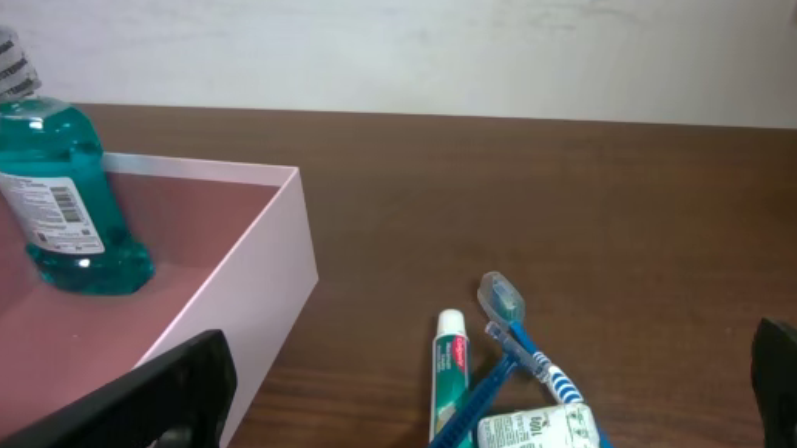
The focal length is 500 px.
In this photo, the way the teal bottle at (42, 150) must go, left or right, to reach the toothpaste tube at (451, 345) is right.
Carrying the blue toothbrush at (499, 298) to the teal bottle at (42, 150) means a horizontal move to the left in the frame.
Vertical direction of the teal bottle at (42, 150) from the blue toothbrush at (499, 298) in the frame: up
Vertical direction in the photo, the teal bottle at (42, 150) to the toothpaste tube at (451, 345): down.
